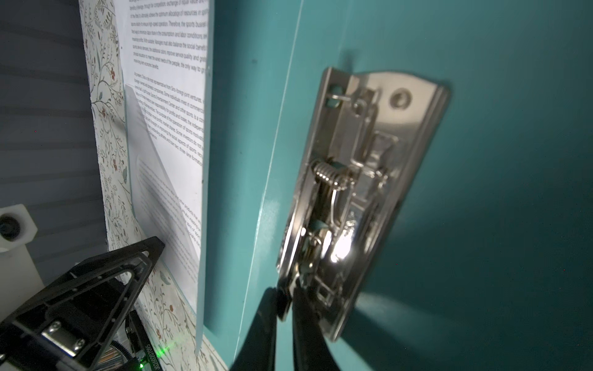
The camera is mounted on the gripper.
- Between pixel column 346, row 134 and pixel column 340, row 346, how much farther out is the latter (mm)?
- 20 mm
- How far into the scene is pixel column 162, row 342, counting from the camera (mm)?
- 285 mm
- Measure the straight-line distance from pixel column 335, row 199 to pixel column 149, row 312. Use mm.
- 366 mm
